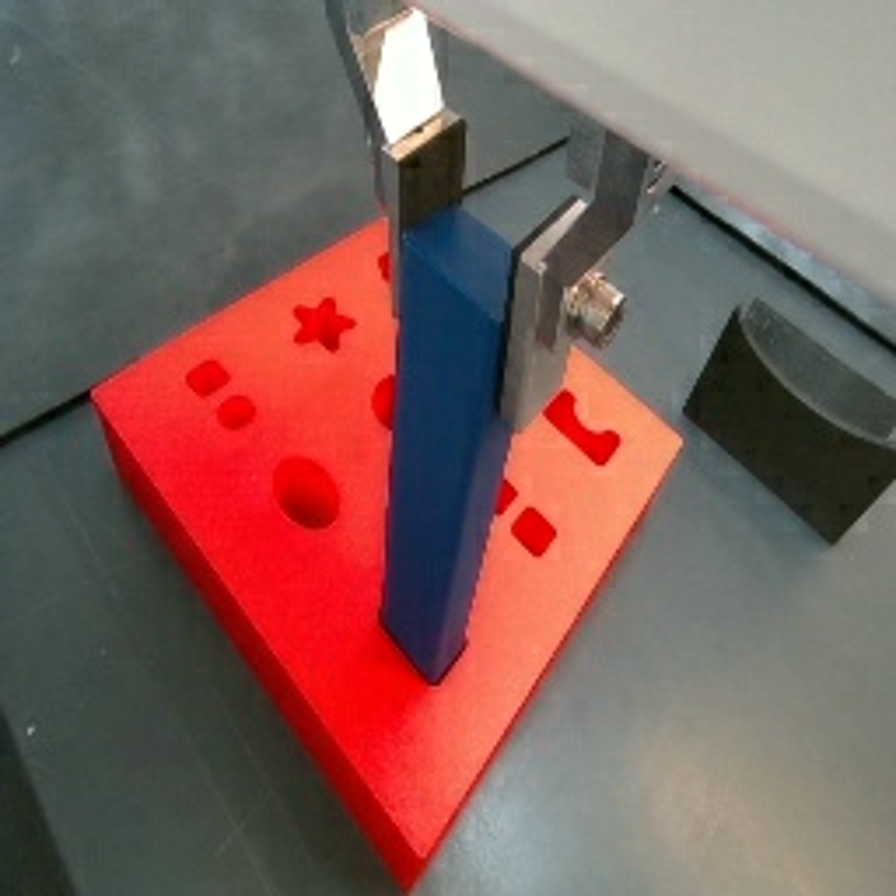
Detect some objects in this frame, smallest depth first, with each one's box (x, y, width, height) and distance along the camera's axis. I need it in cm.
red shape sorter block: [94, 220, 585, 666], 27.2 cm
black curved block: [686, 301, 210, 241], 34.6 cm

